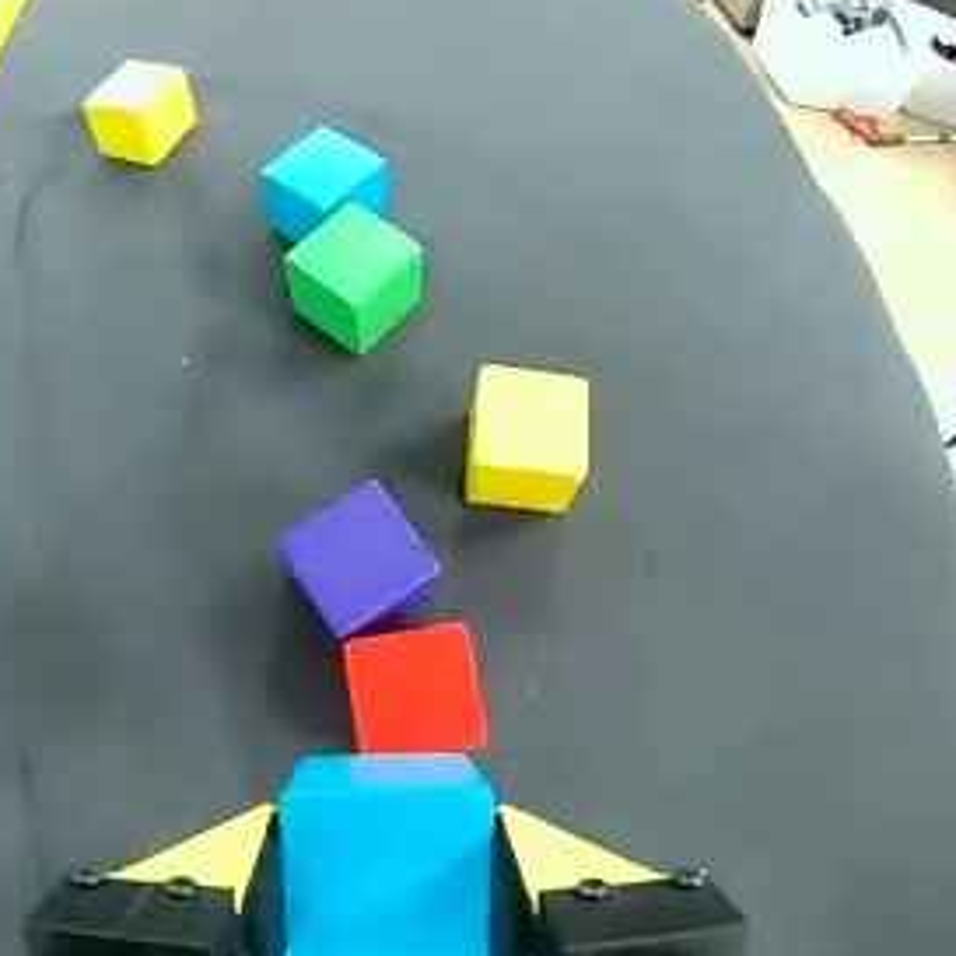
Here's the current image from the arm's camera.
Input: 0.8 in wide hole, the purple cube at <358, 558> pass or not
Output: No
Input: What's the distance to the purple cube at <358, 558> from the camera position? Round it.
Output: 7 in
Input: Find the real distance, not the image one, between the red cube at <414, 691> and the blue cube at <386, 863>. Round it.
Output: 3 in
